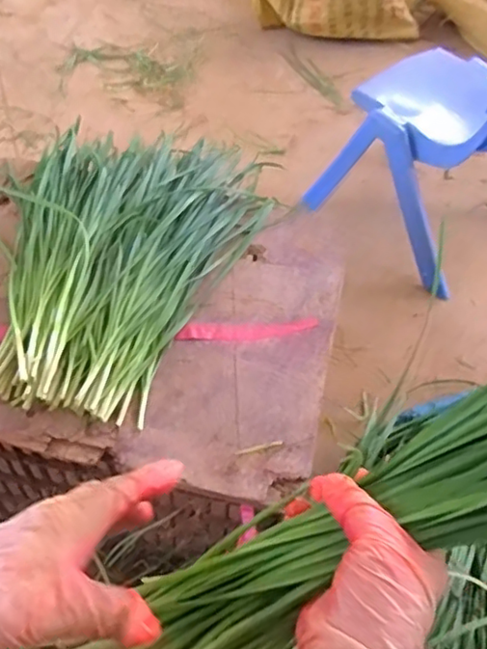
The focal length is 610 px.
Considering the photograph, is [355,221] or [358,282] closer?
[358,282]

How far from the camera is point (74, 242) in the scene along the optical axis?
652 millimetres

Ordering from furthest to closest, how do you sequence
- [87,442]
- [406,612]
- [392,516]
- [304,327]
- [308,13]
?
[308,13] > [304,327] > [87,442] > [392,516] > [406,612]

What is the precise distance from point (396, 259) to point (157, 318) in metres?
0.684

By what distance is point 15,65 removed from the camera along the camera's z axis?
1.496 m

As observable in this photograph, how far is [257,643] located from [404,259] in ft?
2.994

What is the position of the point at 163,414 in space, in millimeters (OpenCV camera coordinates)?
(-77, 86, 586)

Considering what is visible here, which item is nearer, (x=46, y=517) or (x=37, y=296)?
(x=46, y=517)

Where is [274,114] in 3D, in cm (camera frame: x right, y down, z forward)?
(7.4, -50.7, 146.8)

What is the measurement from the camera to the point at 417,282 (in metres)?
1.139

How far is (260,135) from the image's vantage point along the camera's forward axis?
138.4 cm

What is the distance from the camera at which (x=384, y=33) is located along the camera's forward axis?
1.692 m

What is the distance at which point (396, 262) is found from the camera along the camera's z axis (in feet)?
3.850

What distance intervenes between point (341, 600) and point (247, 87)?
4.624 feet

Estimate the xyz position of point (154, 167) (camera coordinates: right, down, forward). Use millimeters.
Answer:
(-114, -202, 774)

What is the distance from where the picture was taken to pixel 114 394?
57.2cm

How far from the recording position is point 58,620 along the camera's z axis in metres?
0.312

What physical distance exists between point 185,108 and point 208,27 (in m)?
0.422

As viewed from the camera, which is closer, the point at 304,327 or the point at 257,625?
the point at 257,625

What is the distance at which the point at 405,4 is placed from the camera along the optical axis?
5.419ft

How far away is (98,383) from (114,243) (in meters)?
0.178

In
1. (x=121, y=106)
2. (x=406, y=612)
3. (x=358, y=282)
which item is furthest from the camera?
(x=121, y=106)

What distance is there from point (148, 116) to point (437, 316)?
798 millimetres
